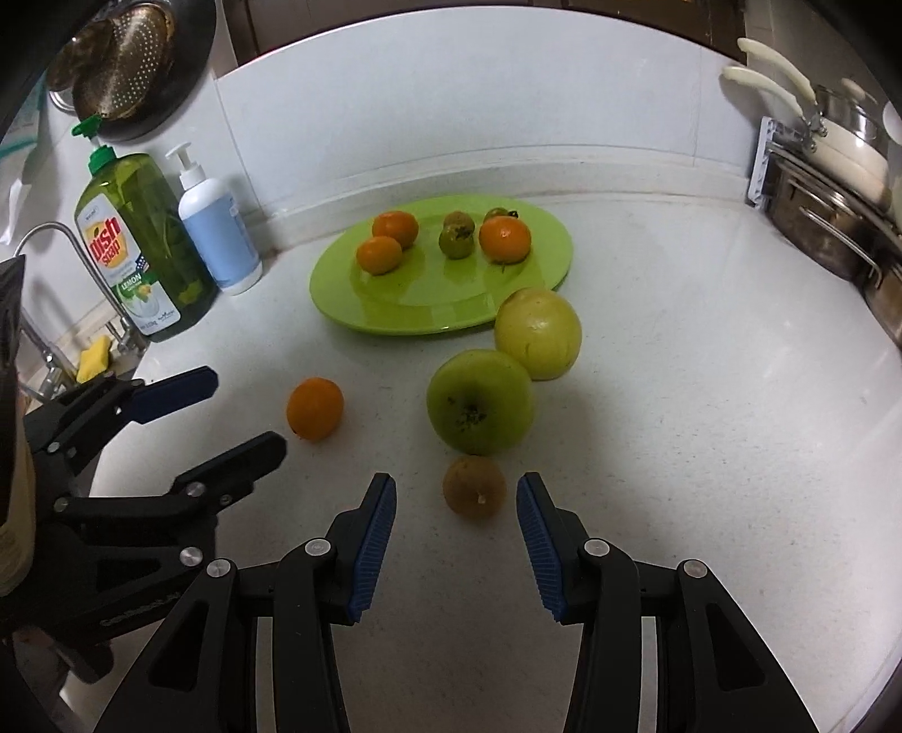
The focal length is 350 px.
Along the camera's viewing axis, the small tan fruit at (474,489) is 0.139 m out.
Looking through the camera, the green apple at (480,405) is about 0.146 m away.
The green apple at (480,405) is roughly 0.047 m across.
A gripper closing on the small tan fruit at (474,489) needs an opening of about 0.027 m.
